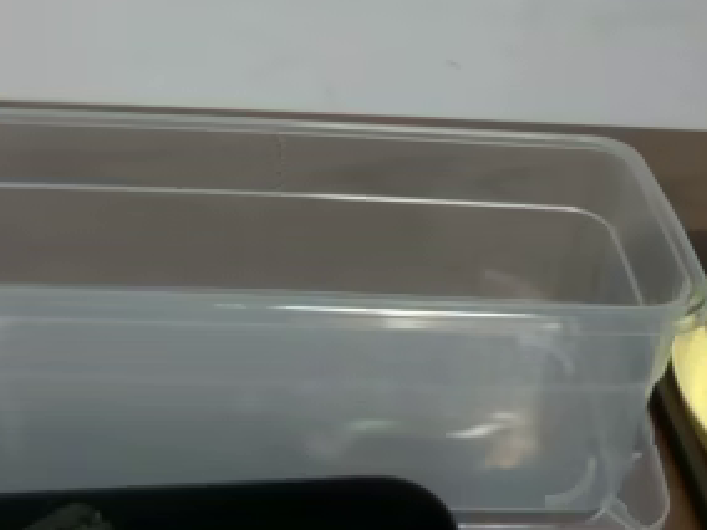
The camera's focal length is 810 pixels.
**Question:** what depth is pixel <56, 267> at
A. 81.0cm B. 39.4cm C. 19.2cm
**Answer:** B

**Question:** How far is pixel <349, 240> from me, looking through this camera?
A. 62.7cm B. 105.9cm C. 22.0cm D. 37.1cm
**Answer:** D

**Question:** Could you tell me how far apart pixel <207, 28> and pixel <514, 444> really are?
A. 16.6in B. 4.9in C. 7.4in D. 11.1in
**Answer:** A

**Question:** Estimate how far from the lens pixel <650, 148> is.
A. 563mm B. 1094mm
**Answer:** A

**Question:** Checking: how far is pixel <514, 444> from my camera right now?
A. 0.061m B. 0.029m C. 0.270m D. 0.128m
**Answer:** C

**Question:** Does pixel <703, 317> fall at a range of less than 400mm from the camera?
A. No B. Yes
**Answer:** B

